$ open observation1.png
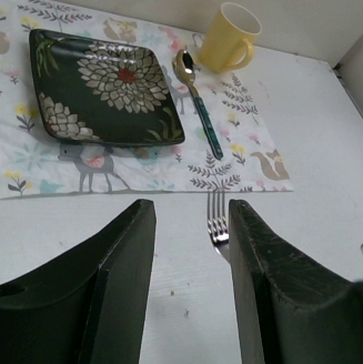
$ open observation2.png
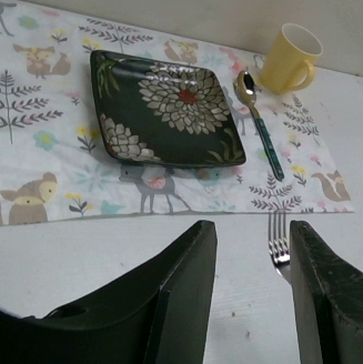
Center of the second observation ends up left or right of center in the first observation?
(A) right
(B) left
(B)
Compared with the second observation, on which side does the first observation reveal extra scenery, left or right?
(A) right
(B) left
(A)
